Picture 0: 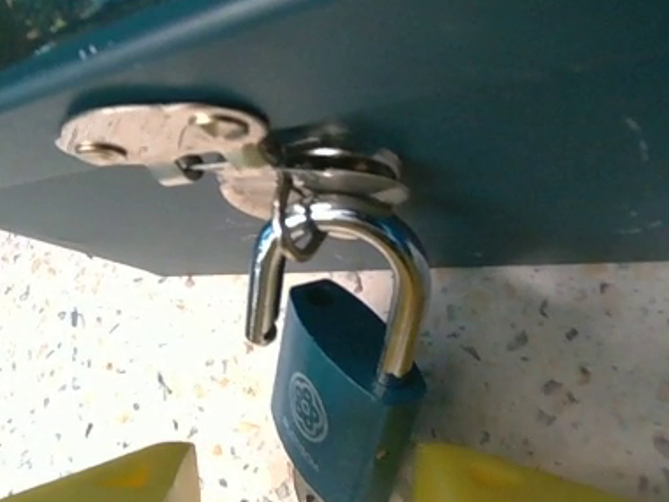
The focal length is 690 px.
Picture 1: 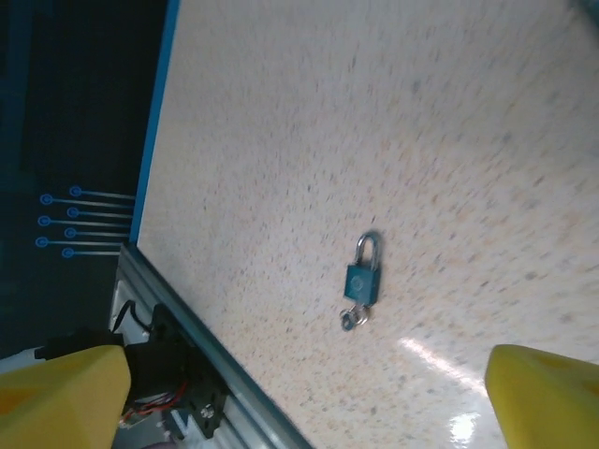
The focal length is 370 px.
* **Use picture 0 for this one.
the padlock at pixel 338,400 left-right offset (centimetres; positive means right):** +0.4
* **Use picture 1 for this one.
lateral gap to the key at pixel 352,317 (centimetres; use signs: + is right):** +3.5
